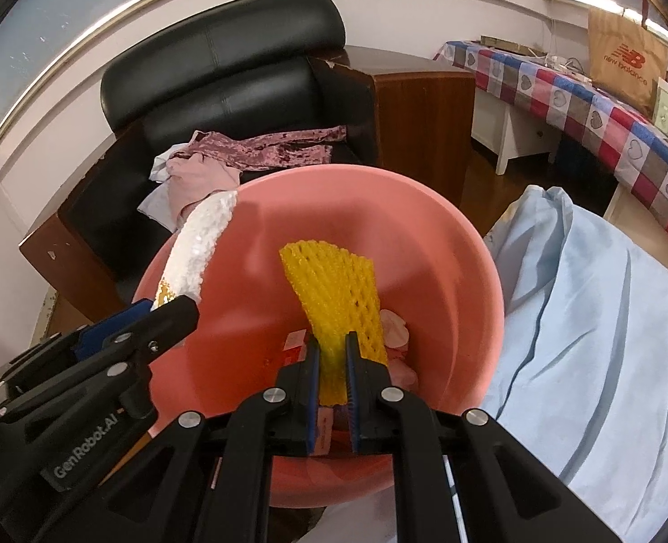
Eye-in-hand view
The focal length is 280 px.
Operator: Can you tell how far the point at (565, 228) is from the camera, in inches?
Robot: about 6.2 inches
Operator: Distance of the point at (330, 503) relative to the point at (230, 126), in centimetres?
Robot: about 82.2 centimetres
